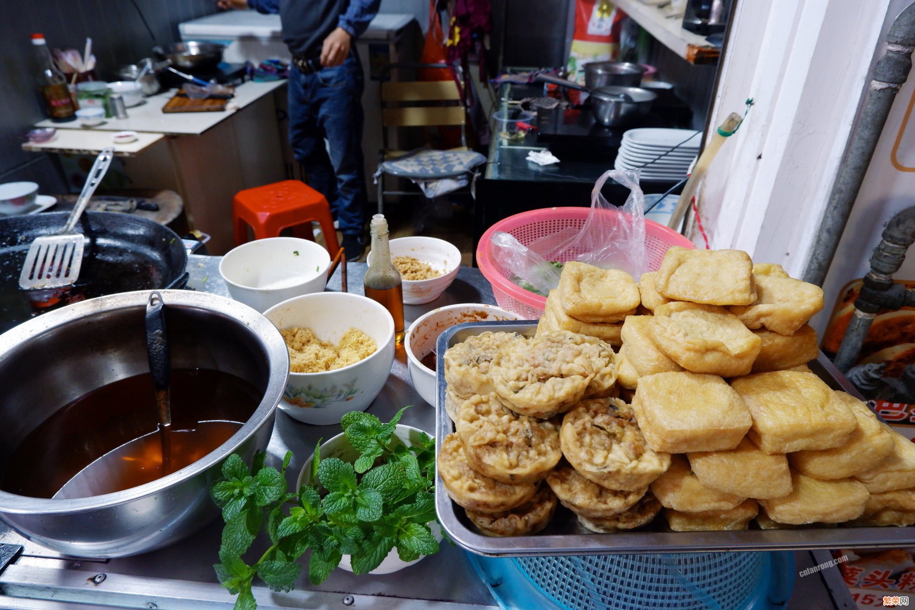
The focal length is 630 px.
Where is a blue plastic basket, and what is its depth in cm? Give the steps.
Location: (640, 580)
Endpoints: (484, 580), (791, 580)
Apparent span = 791 - 484 = 307 px
True span: about 26.6 cm
Depth = focal length * true span / apparent span = 630 * 26.6 / 307 = 54.6 cm
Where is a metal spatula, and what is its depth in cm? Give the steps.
Location: (63, 244)
Endpoints: (37, 288), (112, 148)
Apparent span = sqrt((112 - 37)^2 + (288 - 148)^2) = 159 px
True span: about 22.3 cm
Depth = focal length * true span / apparent span = 630 * 22.3 / 159 = 88.4 cm
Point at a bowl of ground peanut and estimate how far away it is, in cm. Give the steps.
Location: (333, 353)
Endpoints: (323, 425), (342, 292)
Apparent span = sqrt((342 - 323)^2 + (425 - 292)^2) = 134 px
True span: about 16.4 cm
Depth = focal length * true span / apparent span = 630 * 16.4 / 134 = 77.1 cm
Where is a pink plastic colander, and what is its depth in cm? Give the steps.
Location: (550, 226)
Endpoints: (478, 265), (687, 239)
Apparent span = sqrt((687 - 478)^2 + (265 - 239)^2) = 211 px
True span: about 31.3 cm
Depth = focal length * true span / apparent span = 630 * 31.3 / 211 = 93.5 cm
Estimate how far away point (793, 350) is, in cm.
54.2
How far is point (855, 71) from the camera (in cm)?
75.5
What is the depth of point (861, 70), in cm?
74.9
